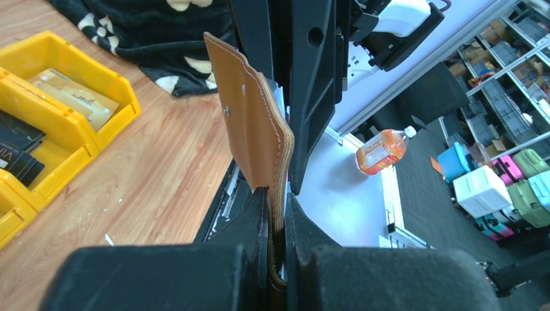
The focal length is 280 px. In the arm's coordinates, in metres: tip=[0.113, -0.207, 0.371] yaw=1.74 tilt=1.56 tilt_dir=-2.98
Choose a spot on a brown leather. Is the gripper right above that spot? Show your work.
Brown leather: at (258, 129)
Where the gripper would land: (137, 307)
Error right in the image ≈ -0.026 m (measured parallel to the ground, though from here the point appears right of the landing spot)
Error up in the image ≈ 0.015 m
Image right, in the arm's axes = (cos(yaw), sin(yaw)) = (cos(1.74), sin(1.74)) = (-0.168, 0.986)
Image up, in the arm's axes = (-sin(yaw), cos(yaw)) = (-0.986, -0.168)
Move = error right × image right + error up × image up = -0.026 × (-0.168, 0.986) + 0.015 × (-0.986, -0.168) = (-0.010, -0.028) m
Target = tip + move = (0.113, -0.207) + (-0.010, -0.028) = (0.103, -0.235) m
Distance to move = √((-0.010)² + (-0.028)²) = 0.030 m
Lined up (within 0.02 m)? 0.030 ≥ 0.02, so no
